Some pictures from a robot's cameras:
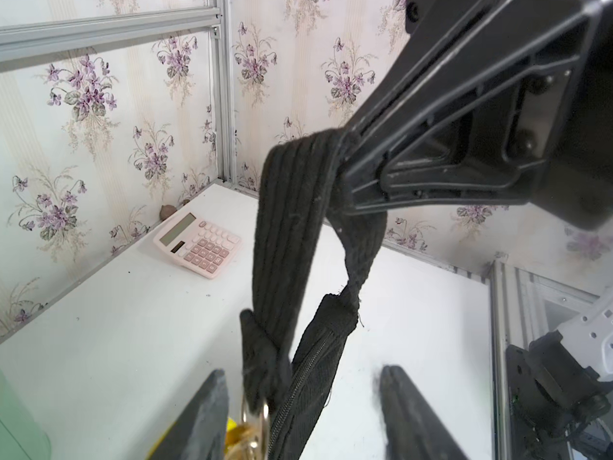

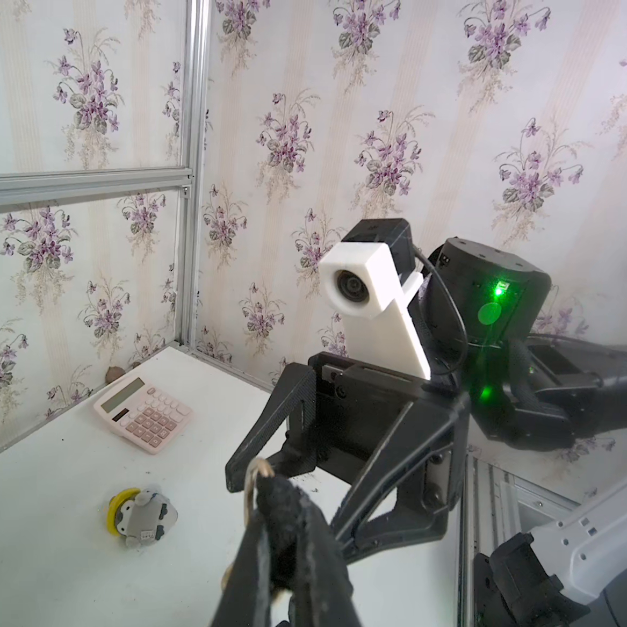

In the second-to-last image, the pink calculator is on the left.
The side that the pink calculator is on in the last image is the left.
